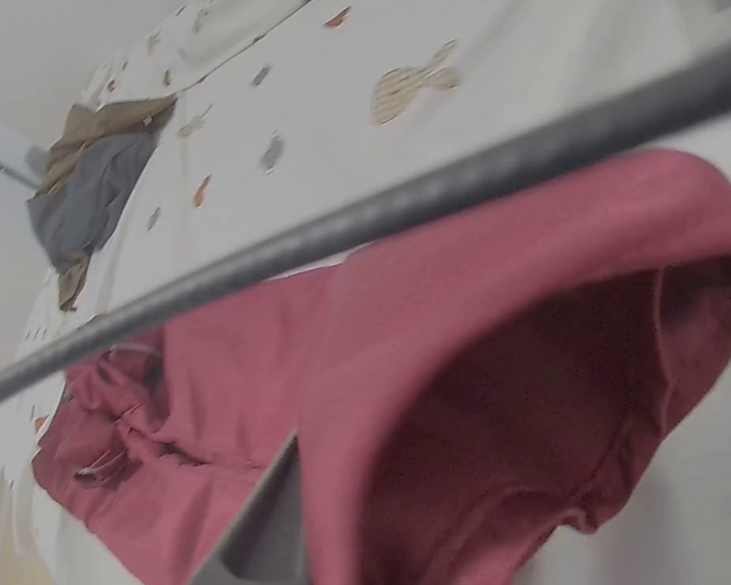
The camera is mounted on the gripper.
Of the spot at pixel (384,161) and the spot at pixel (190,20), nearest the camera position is the spot at pixel (384,161).
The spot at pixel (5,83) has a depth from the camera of one hundred thirty-five centimetres.
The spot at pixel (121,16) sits one hundred five centimetres from the camera.
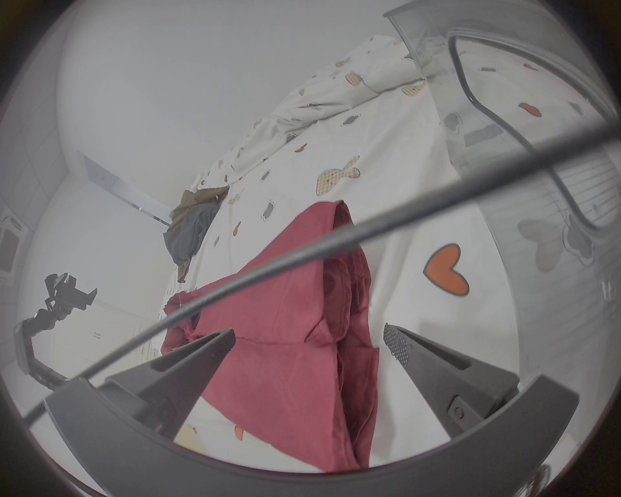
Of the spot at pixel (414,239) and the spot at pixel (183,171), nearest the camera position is the spot at pixel (414,239).
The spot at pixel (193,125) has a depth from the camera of eighty-nine centimetres.
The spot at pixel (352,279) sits fourteen centimetres from the camera.
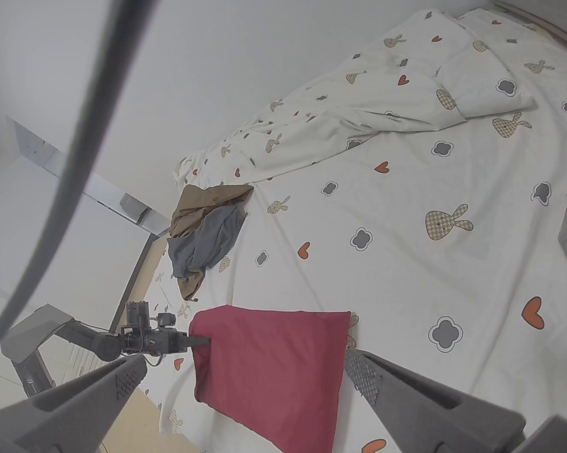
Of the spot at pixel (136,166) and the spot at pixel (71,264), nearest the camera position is the spot at pixel (136,166).
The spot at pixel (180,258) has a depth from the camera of seventy-four centimetres.
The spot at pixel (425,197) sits forty centimetres from the camera.
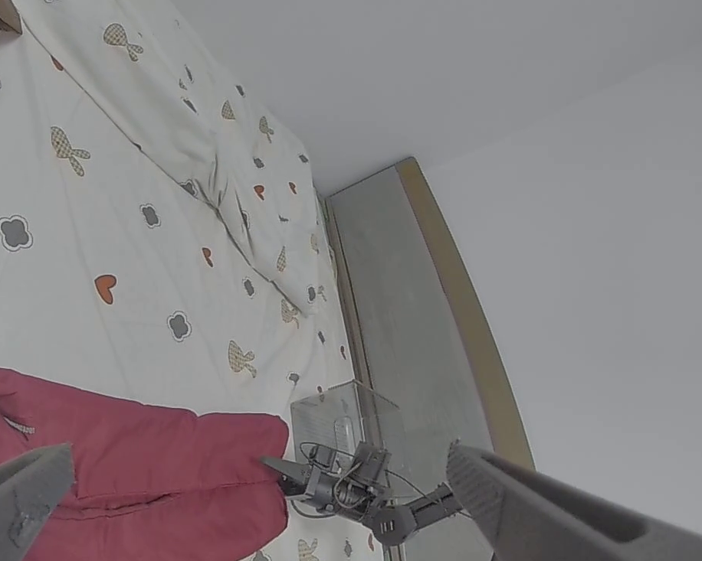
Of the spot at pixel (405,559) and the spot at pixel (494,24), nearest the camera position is the spot at pixel (405,559).
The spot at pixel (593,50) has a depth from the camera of one hundred thirty-five centimetres.
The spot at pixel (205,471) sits forty-seven centimetres from the camera.
